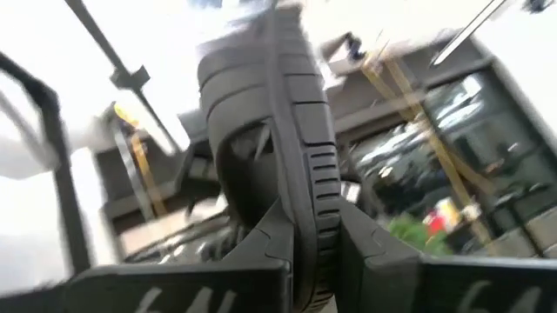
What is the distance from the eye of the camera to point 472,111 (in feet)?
13.592

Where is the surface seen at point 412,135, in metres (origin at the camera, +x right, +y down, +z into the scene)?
(1.869, -0.318, 4.072)

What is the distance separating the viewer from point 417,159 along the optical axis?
157.95 inches

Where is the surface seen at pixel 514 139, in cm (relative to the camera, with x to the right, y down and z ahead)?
(339.1, -25.9, 410.0)

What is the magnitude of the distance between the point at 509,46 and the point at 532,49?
269mm

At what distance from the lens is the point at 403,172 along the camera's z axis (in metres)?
3.960

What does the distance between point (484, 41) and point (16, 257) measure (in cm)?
626.5

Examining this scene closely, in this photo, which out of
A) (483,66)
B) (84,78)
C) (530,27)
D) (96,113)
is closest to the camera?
(84,78)

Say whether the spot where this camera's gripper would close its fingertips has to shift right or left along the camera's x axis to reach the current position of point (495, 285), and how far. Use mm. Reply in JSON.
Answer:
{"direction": "right", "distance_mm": 16}

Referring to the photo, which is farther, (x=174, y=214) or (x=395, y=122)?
(x=395, y=122)

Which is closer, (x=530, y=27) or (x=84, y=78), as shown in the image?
(x=84, y=78)

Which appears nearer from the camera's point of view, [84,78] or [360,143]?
[84,78]

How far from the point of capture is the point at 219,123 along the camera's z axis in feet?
0.342

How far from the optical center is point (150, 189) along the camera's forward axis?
11.705 ft

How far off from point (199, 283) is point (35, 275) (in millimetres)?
3777

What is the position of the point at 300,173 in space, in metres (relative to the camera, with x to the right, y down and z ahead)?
(0.005, 0.005, 0.084)

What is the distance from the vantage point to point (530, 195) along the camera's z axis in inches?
154.76

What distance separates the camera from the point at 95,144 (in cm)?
333.1

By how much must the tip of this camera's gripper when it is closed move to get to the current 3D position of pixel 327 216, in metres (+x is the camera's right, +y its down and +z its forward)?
(0.002, -0.001, -0.028)

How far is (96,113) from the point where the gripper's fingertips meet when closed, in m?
3.290

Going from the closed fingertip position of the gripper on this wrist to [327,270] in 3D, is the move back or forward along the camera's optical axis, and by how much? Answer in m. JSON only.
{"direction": "back", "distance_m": 0.028}

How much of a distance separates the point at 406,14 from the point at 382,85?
3.454 feet

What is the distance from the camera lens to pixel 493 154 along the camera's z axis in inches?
159.46

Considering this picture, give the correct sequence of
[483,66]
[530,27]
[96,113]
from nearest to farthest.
[96,113]
[530,27]
[483,66]

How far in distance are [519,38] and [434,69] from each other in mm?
1020

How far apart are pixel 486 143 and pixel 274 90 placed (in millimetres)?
4972

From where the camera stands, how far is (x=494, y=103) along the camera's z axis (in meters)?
4.166
